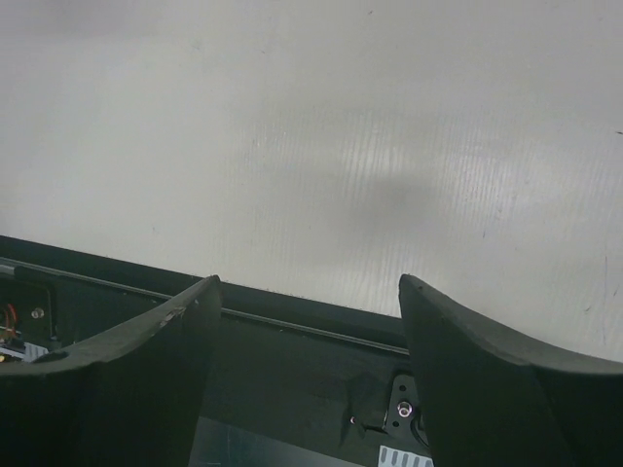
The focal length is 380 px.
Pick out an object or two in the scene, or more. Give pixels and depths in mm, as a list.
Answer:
- black base rail (293,374): 392 mm

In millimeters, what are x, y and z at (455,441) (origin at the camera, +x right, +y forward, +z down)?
(36, 94, 51)

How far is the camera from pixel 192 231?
15.51 inches

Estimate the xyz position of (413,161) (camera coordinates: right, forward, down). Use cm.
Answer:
(8.6, 32.4, -6.6)

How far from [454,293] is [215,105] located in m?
0.281

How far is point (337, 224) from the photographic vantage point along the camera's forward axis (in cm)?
35.2

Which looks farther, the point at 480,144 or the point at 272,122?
the point at 272,122

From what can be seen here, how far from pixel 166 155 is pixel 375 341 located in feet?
0.918

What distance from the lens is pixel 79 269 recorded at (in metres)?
0.447

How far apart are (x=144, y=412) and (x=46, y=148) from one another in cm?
45.2

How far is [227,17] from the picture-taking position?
0.341m

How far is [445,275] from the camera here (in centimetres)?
33.5

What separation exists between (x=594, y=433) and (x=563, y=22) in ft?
1.071

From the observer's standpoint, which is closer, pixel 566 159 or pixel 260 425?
pixel 566 159

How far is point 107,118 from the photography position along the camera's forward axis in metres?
0.394

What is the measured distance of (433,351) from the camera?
0.110 m

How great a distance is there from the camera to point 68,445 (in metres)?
0.062

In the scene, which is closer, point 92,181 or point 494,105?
point 494,105
